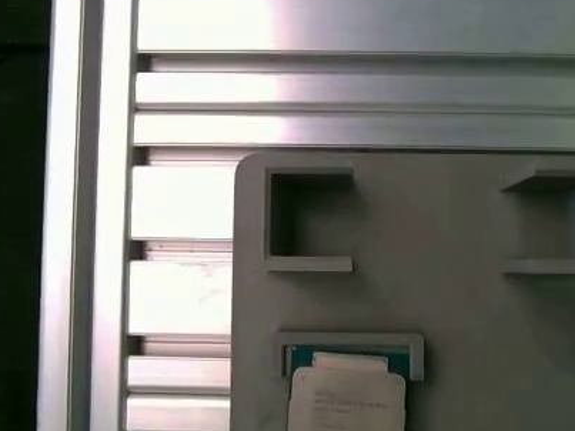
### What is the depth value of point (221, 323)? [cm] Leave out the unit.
23.7

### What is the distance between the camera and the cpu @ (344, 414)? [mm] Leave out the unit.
207

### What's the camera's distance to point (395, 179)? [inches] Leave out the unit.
9.0

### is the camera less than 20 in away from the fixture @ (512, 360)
Yes.

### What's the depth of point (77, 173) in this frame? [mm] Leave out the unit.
246

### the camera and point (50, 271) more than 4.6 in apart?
Yes.

